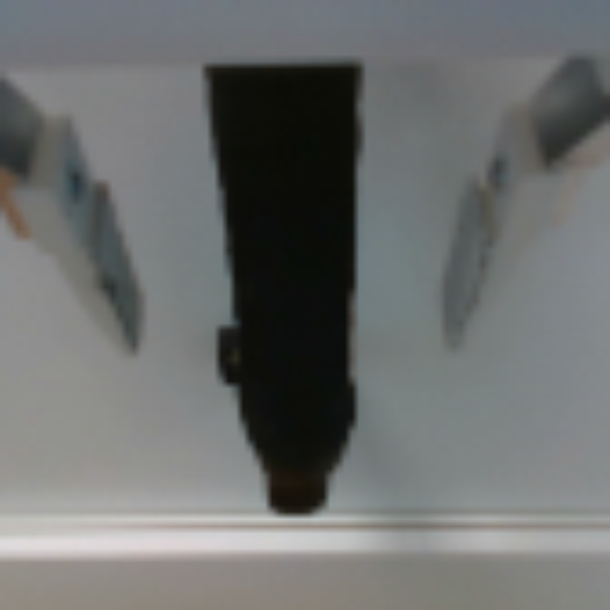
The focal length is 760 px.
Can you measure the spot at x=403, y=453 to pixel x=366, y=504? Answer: It's about 49 mm.
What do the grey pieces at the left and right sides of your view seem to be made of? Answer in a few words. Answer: Metal or hard plastic
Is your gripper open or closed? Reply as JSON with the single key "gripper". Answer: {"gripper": "open"}
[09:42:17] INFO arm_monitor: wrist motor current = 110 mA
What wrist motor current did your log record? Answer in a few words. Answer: 110 mA
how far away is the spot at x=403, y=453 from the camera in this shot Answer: The depth is 451 mm.
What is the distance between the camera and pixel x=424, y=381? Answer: Depth: 413 mm.
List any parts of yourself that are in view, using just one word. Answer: Gripper
